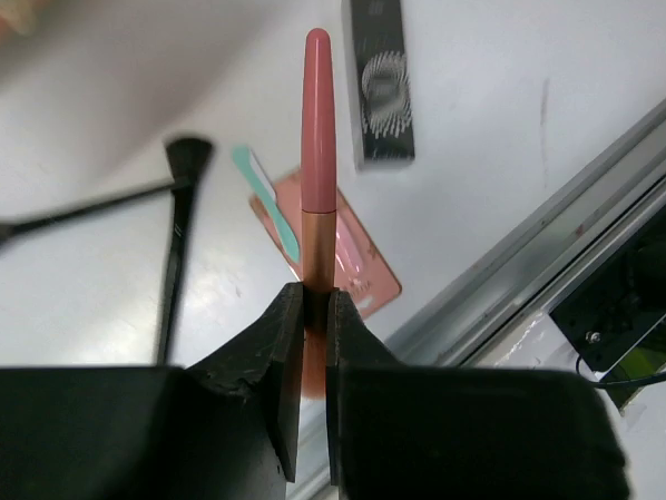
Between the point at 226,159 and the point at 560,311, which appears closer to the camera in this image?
the point at 226,159

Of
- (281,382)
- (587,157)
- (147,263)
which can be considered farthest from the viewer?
(587,157)

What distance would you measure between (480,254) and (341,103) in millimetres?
177

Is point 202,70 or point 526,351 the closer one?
point 202,70

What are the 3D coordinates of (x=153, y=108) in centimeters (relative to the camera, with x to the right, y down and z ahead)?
(-14.2, -11.2, 34.4)

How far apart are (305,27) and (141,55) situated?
133 mm

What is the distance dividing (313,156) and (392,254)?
0.248 metres

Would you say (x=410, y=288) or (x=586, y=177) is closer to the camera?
(x=410, y=288)

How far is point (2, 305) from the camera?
1.078 ft

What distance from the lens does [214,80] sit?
351 millimetres

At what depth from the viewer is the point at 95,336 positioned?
0.337 metres

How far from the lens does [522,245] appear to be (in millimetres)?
392

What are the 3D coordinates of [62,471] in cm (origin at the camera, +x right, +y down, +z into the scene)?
(-1.8, 1.5, 2.9)

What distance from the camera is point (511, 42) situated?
387mm

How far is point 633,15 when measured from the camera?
405 mm

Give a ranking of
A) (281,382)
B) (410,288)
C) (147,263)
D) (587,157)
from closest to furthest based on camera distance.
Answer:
(281,382)
(147,263)
(410,288)
(587,157)

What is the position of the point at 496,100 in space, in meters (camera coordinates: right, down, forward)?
(0.145, -0.132, 0.385)

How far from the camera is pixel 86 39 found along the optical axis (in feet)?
1.111

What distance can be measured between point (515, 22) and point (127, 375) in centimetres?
45.1

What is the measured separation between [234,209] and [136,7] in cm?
17.8

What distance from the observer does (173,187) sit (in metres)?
0.343

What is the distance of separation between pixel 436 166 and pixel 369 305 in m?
0.132

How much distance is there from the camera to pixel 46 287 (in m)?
0.332
